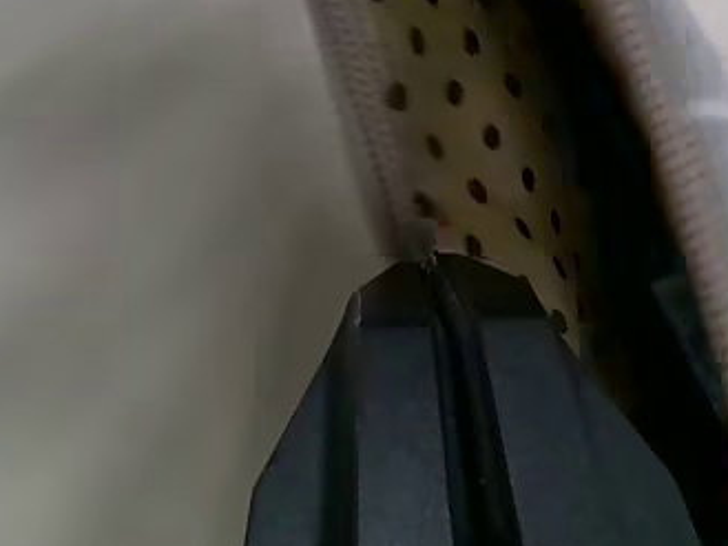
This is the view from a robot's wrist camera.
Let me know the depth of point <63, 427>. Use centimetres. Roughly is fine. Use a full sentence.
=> The range from the camera to point <63, 427> is 14 centimetres.
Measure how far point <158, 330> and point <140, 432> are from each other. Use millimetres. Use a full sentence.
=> The actual distance between point <158, 330> and point <140, 432> is close to 20 millimetres.
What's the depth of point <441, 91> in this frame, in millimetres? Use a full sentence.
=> The z-distance from the camera to point <441, 91> is 108 millimetres.
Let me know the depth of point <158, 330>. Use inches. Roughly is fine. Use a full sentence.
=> Point <158, 330> sits 6 inches from the camera.
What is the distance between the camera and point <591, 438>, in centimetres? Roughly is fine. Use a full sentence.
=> Point <591, 438> is at a depth of 7 centimetres.
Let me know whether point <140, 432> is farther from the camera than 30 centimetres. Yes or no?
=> no
